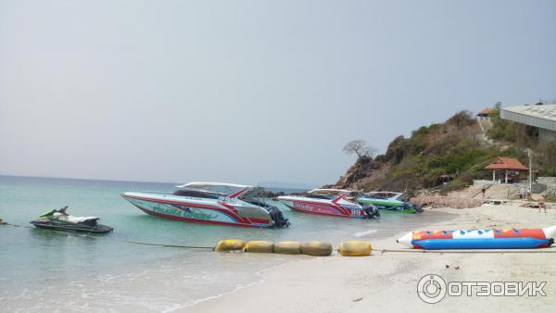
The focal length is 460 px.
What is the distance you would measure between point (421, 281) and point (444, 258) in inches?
114

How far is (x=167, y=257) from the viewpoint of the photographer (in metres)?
14.2

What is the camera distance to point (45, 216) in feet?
64.5

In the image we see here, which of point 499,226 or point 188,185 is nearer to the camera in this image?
point 499,226

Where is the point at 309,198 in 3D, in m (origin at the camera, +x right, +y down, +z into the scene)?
(2.44, 3.22, 35.06)

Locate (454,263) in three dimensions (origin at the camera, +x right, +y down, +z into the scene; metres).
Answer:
(4.09, 2.48, 10.65)

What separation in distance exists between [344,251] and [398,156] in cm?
5964

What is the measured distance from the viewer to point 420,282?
29.2ft

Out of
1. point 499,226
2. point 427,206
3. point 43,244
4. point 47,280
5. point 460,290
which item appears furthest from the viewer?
point 427,206

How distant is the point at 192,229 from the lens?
2255cm

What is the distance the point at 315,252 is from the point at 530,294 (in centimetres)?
707

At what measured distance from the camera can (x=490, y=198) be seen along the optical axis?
41.1 metres

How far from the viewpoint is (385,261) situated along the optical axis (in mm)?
11922

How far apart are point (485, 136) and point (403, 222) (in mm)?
42632

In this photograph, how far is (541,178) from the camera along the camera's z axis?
41.3 meters

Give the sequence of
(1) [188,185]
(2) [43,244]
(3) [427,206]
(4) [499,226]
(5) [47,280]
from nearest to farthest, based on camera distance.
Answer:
(5) [47,280] → (2) [43,244] → (4) [499,226] → (1) [188,185] → (3) [427,206]

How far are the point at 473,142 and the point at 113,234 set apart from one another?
53607mm

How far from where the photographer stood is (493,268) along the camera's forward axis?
380 inches

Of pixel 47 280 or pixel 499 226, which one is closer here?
pixel 47 280

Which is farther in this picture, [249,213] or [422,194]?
[422,194]

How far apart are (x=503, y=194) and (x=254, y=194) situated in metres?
26.9

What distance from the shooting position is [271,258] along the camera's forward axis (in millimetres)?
13531

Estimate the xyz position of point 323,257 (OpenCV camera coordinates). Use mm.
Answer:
(1332, 2946, 13344)
